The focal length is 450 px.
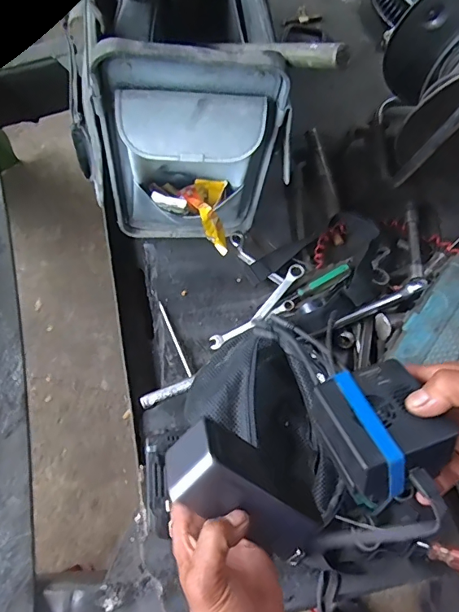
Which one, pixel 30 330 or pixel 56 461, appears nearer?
pixel 56 461

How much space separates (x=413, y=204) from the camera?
708 millimetres

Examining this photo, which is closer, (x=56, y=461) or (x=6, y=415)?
(x=6, y=415)

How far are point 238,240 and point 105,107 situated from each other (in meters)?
0.296

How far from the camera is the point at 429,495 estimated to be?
299 millimetres

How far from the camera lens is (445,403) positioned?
302 millimetres

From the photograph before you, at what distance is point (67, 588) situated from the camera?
514 mm

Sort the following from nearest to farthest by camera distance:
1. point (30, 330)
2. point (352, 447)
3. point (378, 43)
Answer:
point (352, 447)
point (378, 43)
point (30, 330)

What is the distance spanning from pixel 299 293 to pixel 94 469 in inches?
34.04

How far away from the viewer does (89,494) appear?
1173 mm

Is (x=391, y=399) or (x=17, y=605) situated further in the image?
(x=17, y=605)

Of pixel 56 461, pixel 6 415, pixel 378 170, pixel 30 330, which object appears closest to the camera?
pixel 6 415

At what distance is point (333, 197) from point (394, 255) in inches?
5.24

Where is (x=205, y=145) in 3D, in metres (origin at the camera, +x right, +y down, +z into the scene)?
(-0.027, -0.178, 0.502)

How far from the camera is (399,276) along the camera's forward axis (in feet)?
2.256

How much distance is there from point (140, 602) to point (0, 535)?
0.184 metres

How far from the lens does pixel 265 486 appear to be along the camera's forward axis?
35.0cm

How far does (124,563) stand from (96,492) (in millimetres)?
700

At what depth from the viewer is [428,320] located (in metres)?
0.566

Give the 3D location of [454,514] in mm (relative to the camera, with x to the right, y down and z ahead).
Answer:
(264, 245, 532)

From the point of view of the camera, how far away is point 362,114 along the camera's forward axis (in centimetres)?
80.8

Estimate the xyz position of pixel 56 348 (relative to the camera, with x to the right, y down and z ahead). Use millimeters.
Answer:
(-516, 128, 1354)

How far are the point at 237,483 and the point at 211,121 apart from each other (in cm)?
36.3
